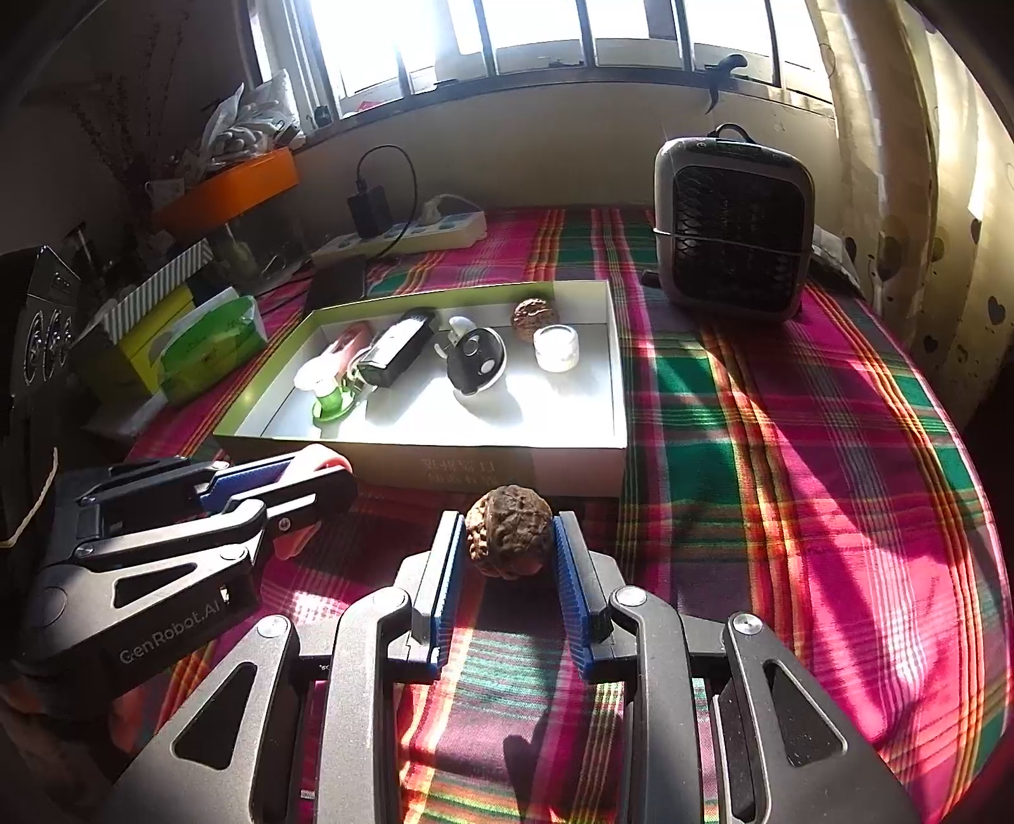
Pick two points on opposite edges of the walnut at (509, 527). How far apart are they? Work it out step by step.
True size ≈ 2.9 cm
Edge pixels: (504, 486), (516, 579)
Size in the image = √((516 − 504)² + (579 − 486)²) = 94 px
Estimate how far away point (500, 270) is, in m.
0.356
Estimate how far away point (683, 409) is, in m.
0.201
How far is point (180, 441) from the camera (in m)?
0.269
